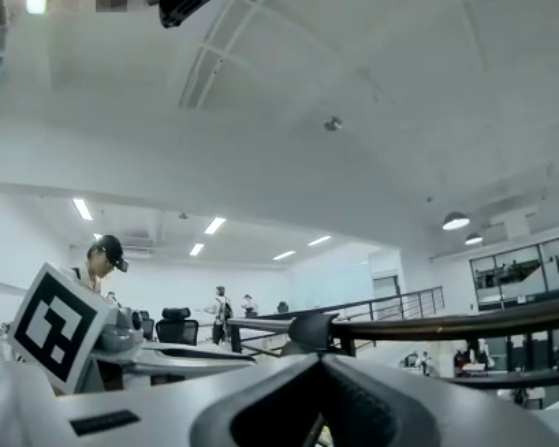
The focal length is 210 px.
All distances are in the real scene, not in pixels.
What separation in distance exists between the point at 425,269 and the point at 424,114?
4.493 meters

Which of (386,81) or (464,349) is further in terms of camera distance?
(464,349)

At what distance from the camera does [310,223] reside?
9.409 feet

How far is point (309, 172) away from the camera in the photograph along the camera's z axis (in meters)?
3.110

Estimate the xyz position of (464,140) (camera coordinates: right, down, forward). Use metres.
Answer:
(3.104, -1.616, 2.643)

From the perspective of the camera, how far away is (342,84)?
2266mm

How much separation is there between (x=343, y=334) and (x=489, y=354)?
882.0cm

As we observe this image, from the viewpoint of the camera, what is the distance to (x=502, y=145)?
96.05 inches

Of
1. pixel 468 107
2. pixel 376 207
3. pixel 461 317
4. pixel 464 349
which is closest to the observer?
pixel 461 317

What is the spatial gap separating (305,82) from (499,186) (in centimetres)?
520.6

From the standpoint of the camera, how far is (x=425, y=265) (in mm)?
5002

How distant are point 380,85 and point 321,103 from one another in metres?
0.788

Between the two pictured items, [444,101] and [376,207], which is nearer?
[444,101]

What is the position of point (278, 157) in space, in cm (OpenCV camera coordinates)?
(-3.4, -91.0, 286.4)

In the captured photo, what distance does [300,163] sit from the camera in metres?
3.052

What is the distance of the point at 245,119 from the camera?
274.0 centimetres

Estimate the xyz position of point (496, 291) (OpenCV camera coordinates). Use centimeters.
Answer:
(634.6, 184.6, 375.5)

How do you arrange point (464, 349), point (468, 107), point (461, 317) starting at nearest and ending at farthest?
point (461, 317), point (468, 107), point (464, 349)

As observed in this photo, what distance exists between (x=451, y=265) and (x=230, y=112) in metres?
6.697

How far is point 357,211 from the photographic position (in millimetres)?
3498

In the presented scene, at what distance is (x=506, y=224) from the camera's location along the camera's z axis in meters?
3.531

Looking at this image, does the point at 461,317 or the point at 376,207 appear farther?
the point at 376,207

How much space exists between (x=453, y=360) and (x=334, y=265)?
6274mm
